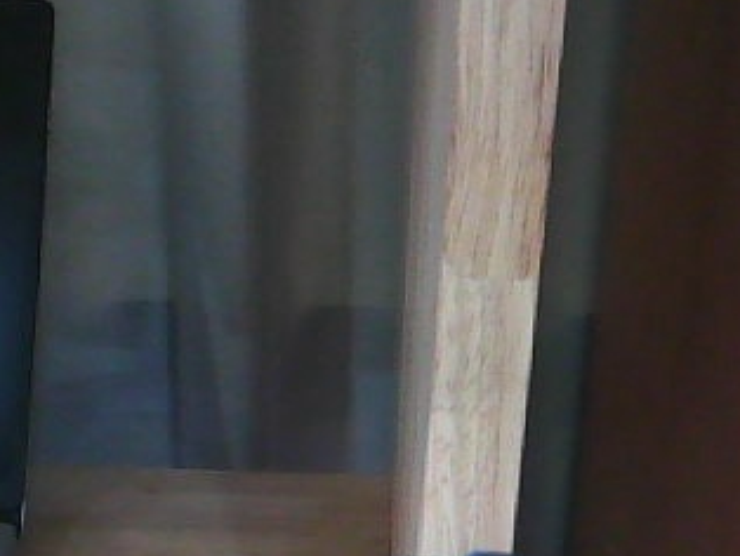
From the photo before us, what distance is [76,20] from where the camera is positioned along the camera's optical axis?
568 mm

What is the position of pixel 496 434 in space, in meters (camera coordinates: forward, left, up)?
(0.237, -0.026, -0.032)

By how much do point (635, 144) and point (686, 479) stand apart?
0.616 ft

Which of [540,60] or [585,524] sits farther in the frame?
[585,524]

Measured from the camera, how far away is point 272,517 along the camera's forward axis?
0.556 metres

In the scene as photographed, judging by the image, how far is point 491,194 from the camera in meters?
0.217

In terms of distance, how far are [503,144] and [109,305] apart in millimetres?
436

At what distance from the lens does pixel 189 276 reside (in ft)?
2.061

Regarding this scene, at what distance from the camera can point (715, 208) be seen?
519 mm

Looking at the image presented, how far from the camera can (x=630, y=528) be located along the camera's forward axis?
616 mm

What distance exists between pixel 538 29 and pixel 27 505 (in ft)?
1.194

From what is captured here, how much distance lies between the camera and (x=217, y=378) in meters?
0.655

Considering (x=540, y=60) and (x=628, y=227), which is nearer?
(x=540, y=60)

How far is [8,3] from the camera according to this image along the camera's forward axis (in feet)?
1.676

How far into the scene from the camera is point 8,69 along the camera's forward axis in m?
0.506

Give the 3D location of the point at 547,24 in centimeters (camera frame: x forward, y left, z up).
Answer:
(20.8, -3.2, 4.5)

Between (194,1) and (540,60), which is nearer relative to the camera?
(540,60)

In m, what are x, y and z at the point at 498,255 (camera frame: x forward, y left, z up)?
(0.221, -0.024, 0.004)

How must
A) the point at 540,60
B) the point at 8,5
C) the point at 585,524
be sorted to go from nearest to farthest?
1. the point at 540,60
2. the point at 8,5
3. the point at 585,524

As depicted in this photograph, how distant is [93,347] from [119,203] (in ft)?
0.263

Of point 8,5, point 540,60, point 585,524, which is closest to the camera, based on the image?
point 540,60

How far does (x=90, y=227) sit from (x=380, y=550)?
0.222 metres

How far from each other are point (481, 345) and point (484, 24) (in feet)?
0.203
